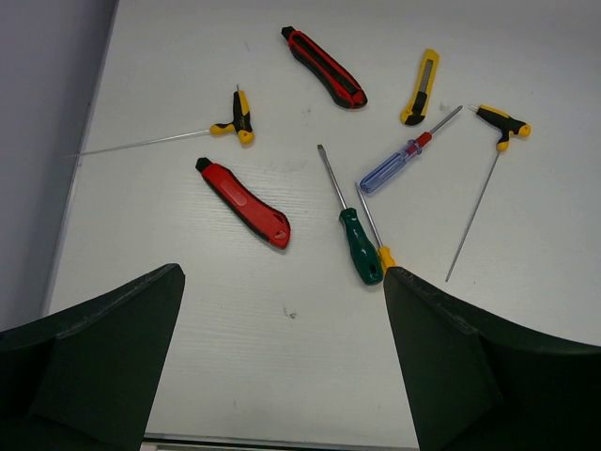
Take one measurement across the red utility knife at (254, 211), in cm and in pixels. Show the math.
True size ≈ 15.5 cm
Edge pixels: (196, 164), (289, 239)
Apparent size = √((289 - 196)² + (239 - 164)²) = 119 px
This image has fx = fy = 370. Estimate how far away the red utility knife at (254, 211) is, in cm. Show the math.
Depth = focal length · true size / apparent size = 370 · 15.5 / 119 = 48.2 cm
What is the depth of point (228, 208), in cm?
46.3
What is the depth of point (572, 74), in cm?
53.7
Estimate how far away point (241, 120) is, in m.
0.476
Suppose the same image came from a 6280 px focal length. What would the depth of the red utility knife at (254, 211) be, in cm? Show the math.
Depth = focal length · true size / apparent size = 6280 · 15.5 / 119 = 818.0 cm
